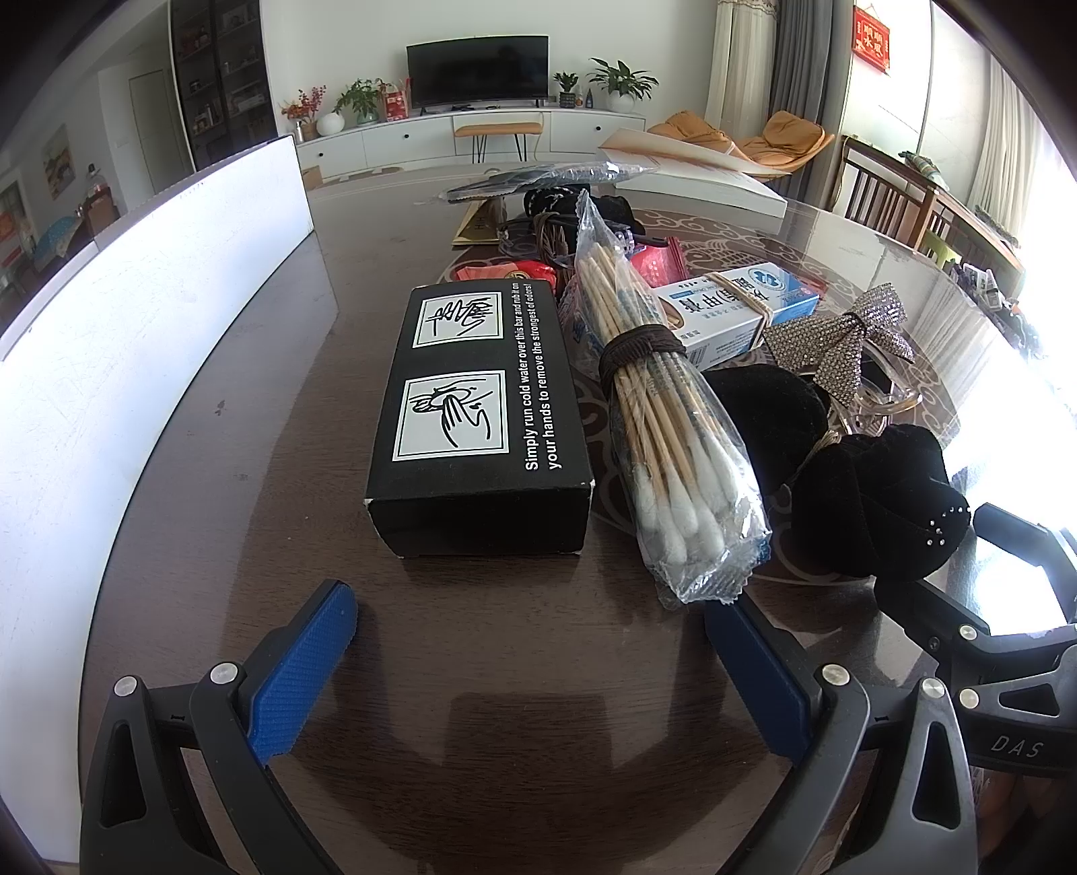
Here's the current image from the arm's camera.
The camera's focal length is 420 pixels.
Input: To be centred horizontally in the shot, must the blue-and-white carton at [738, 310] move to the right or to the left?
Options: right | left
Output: left
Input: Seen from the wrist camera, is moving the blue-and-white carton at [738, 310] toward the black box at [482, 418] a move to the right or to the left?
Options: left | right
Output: left
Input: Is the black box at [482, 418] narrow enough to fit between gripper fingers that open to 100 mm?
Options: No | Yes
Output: Yes
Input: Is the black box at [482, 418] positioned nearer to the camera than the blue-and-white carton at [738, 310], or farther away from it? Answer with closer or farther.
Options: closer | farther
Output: closer
